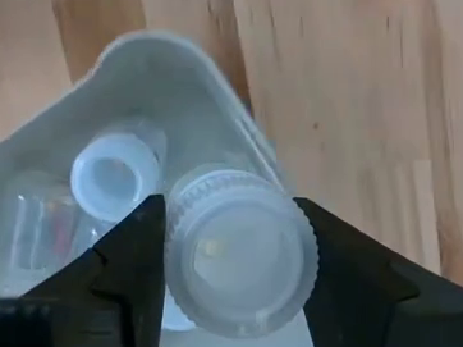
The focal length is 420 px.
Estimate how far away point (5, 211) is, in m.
0.22
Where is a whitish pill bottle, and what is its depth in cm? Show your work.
Pixel: (235, 250)
Endpoints: (237, 337), (246, 172)
Apparent span = √((246 - 237)² + (337 - 172)²) = 165 px
Physical span ≈ 3.4 cm
Distance = focal length · physical span / apparent span = 420 · 3.4 / 165 = 8.7 cm
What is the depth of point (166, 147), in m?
0.22
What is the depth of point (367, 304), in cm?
6.8
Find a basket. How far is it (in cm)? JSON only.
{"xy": [168, 67], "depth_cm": 21.5}
